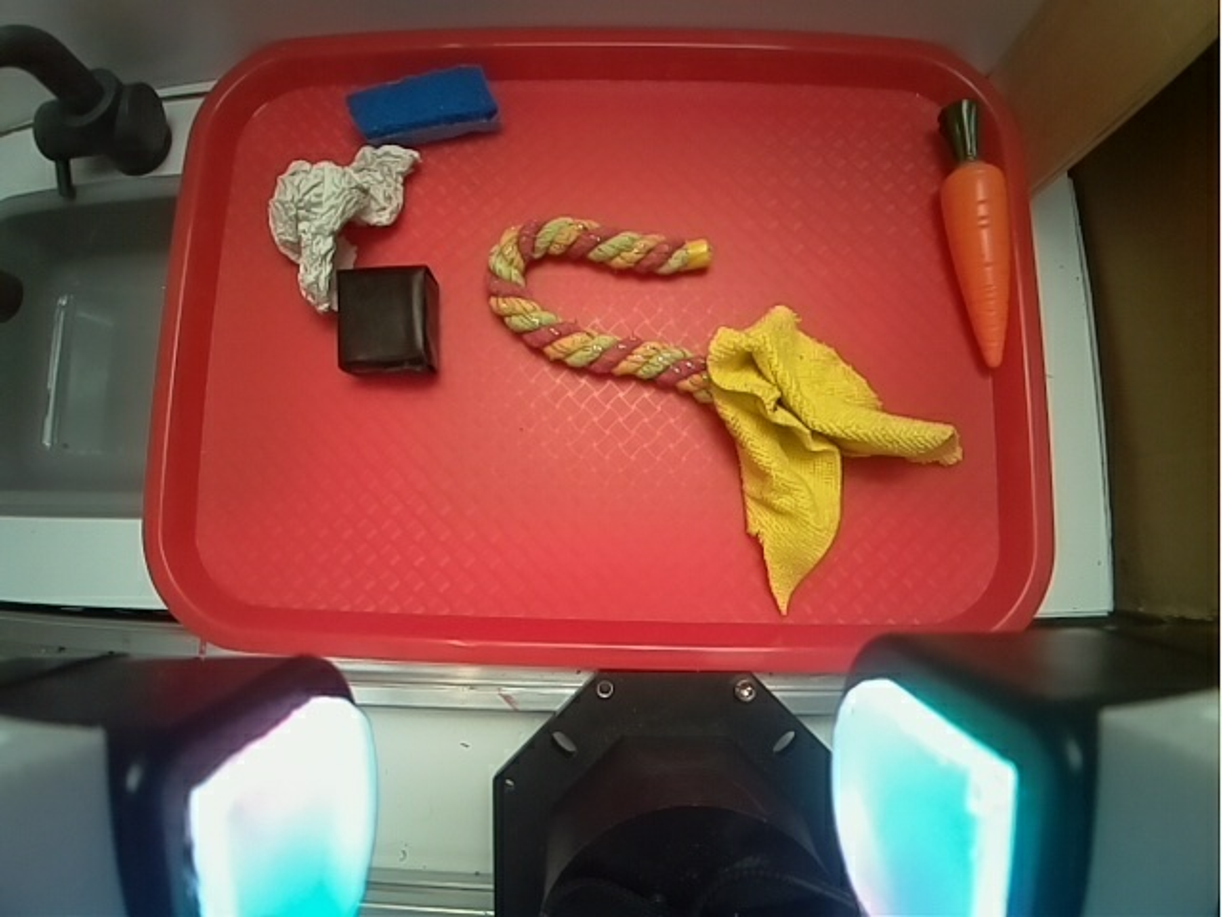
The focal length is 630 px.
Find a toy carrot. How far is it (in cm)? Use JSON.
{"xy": [980, 237], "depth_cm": 30.0}
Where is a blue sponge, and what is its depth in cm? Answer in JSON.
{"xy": [422, 106], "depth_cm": 32.1}
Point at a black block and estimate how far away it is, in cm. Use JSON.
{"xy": [386, 318], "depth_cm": 29.8}
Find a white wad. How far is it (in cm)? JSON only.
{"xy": [331, 201], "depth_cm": 30.1}
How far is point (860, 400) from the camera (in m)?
0.293
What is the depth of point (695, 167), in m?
0.328
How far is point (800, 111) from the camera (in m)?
0.329
